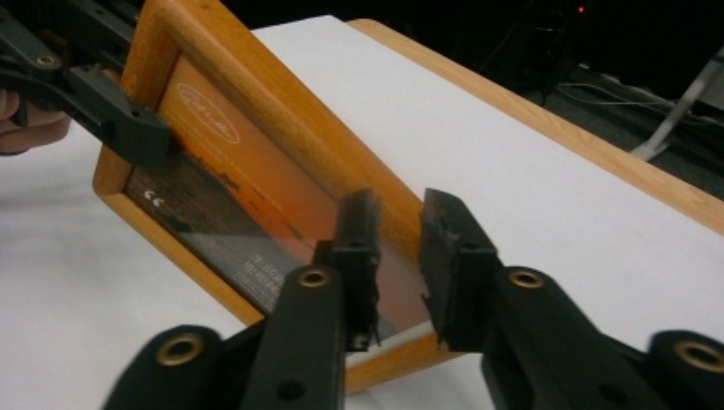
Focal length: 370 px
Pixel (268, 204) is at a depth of 5.9 inches.
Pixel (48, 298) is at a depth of 9.4 inches.
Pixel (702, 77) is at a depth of 51.2 inches.
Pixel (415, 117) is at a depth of 16.6 inches.
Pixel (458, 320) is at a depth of 3.0 inches.
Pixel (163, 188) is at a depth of 6.8 inches.
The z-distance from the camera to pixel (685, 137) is 61.9 inches.
